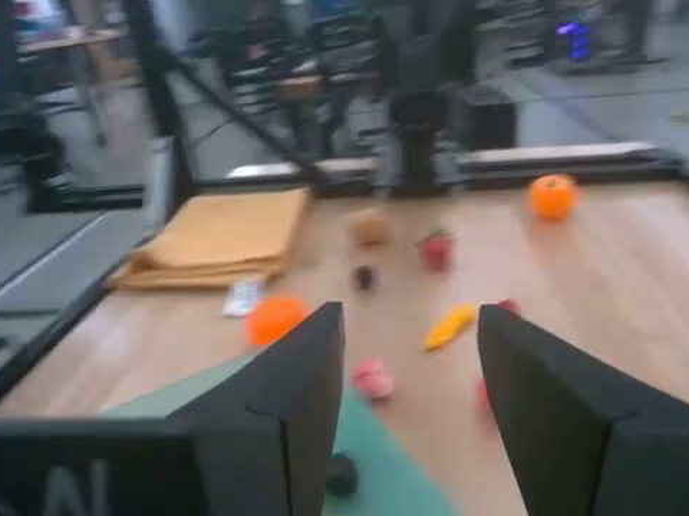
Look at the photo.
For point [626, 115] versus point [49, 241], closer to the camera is point [49, 241].
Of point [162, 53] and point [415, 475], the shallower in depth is point [415, 475].
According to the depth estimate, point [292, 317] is 39.2 cm from the camera.
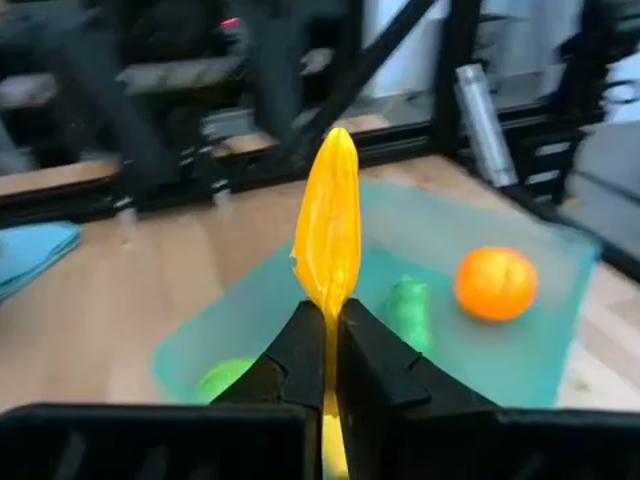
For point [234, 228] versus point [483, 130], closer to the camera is point [234, 228].
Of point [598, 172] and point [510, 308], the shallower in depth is point [510, 308].
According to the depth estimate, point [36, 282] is 37.6 cm from the camera.
